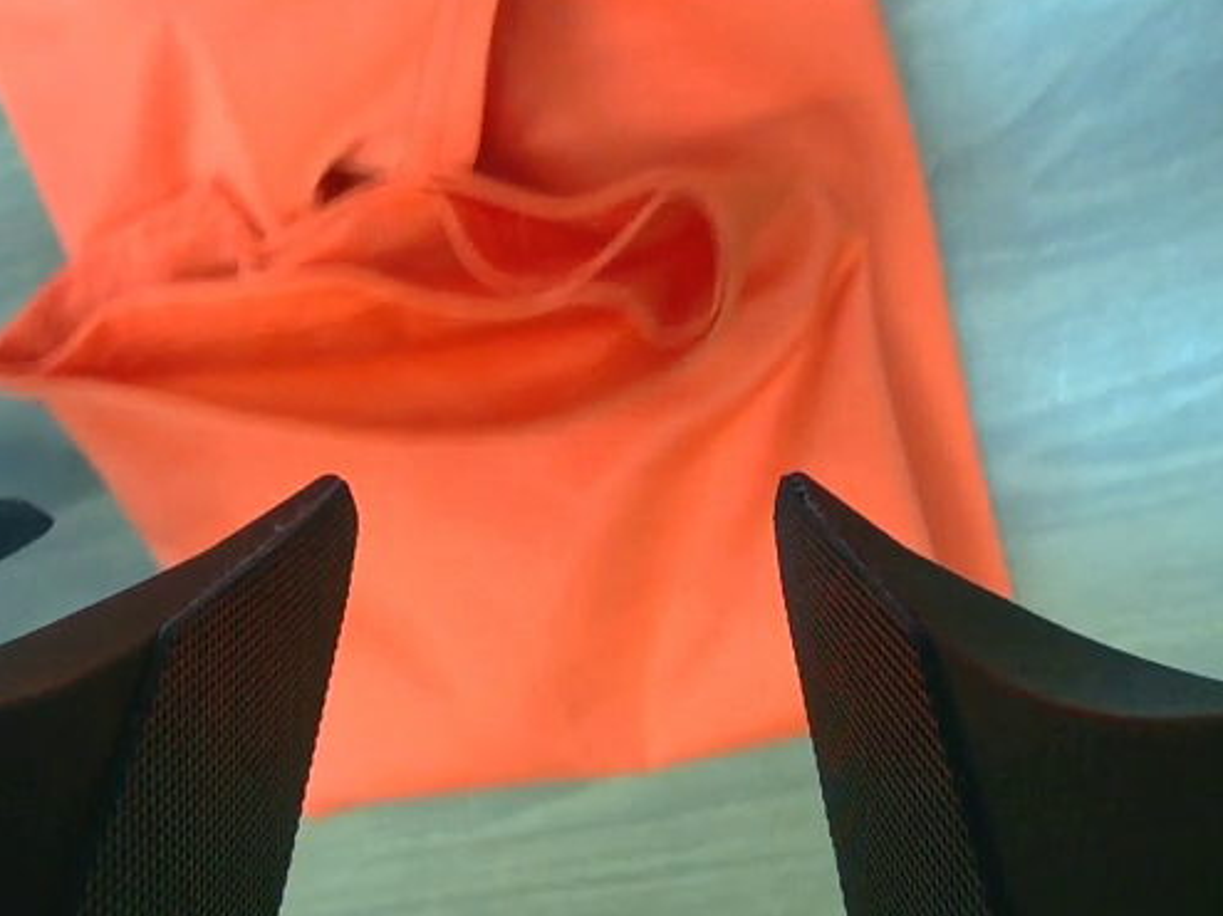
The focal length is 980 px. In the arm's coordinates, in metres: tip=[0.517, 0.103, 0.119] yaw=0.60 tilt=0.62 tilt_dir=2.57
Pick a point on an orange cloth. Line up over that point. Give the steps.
Orange cloth: at (610, 276)
Going straight down, the gripper lands at: (665, 348)
Error right in the image ~ -0.013 m
Error up in the image ~ 0.017 m
Image right, in the arm's axes = (cos(yaw), sin(yaw)) = (cos(0.60), sin(0.60)) = (0.825, 0.565)
Image up, in the arm's axes = (-sin(yaw), cos(yaw)) = (-0.565, 0.825)
Move = error right * image right + error up * image up = -0.013 * (0.825, 0.565) + 0.017 * (-0.565, 0.825) = (-0.020, 0.007) m
Goal = tip + move = (0.517, 0.103) + (-0.020, 0.007) = (0.497, 0.110) m
Distance to move = sqrt((-0.020)**2 + 0.007**2) = 0.021 m
Lined up to begin with (within 0.02 m)? 0.021 >= 0.02, so no
